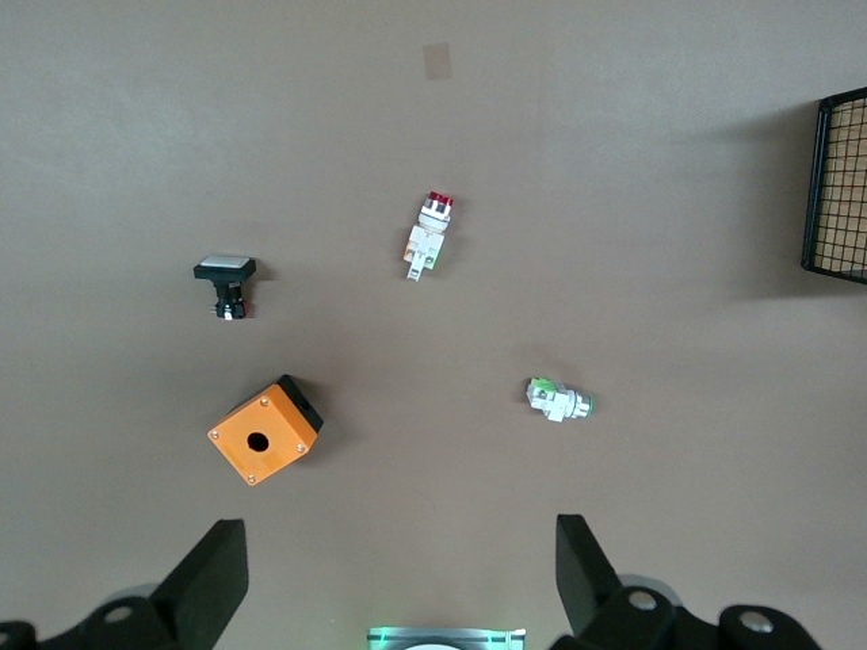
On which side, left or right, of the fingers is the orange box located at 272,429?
left

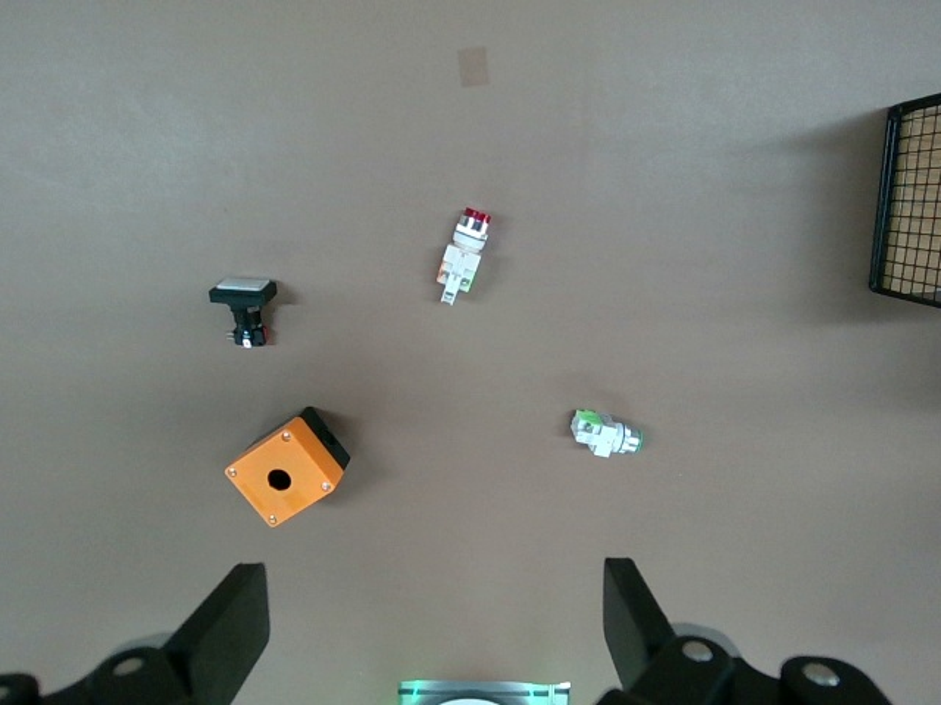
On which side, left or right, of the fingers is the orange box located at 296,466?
left

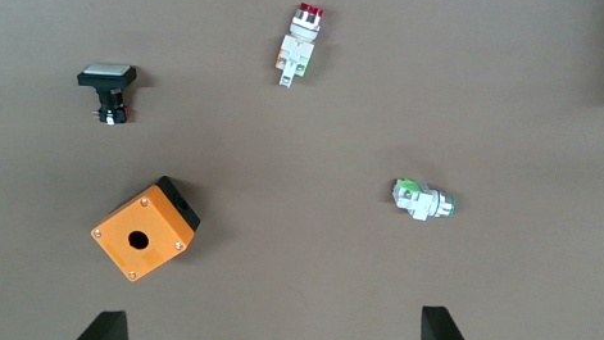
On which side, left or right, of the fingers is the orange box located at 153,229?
left

